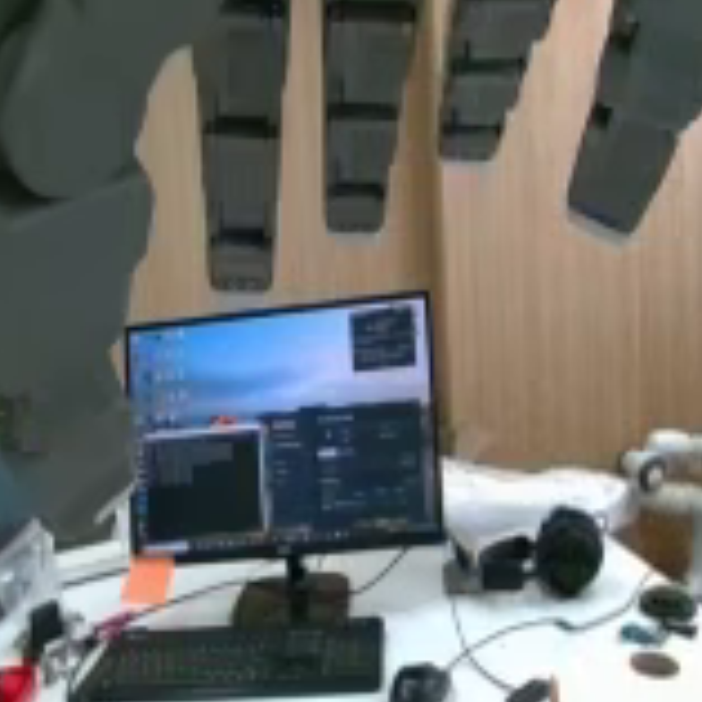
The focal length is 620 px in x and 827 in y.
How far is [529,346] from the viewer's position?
2.567 metres

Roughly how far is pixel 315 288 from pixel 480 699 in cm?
204.2

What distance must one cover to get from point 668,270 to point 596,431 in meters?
0.622

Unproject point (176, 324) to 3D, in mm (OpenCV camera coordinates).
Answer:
(-310, -36, 1088)

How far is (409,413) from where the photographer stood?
103.5cm

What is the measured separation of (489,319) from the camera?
254.2 centimetres

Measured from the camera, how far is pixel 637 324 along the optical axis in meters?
2.658

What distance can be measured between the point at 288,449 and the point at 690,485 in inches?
95.44

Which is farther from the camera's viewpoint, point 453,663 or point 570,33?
point 570,33

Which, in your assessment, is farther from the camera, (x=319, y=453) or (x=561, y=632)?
(x=319, y=453)

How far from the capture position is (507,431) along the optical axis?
255.8cm

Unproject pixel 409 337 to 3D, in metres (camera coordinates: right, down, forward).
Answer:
(0.098, -0.017, 1.046)

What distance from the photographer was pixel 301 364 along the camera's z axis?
3.480 ft

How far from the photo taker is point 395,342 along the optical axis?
3.438 ft

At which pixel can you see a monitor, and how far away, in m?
[283,427], 1.053 m

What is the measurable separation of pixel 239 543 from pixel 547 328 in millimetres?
1869

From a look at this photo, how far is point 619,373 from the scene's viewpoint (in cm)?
264.4

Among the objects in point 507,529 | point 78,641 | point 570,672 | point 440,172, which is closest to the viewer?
point 570,672
